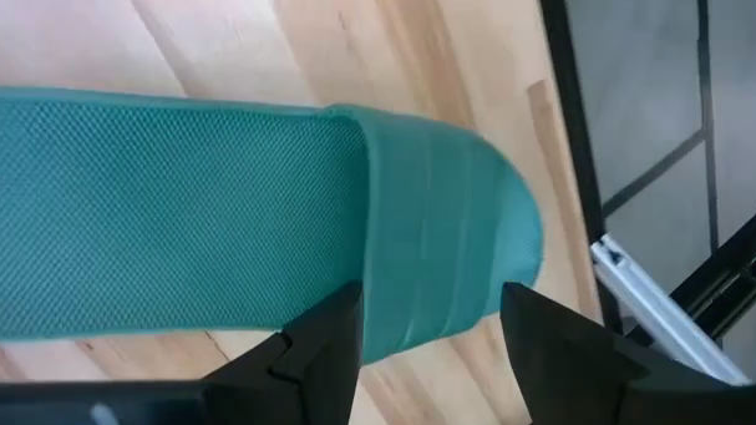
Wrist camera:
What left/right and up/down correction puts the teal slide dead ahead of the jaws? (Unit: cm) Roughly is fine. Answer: 8 centimeters left / 1 centimeter up
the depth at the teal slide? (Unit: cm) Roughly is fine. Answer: around 14 centimeters
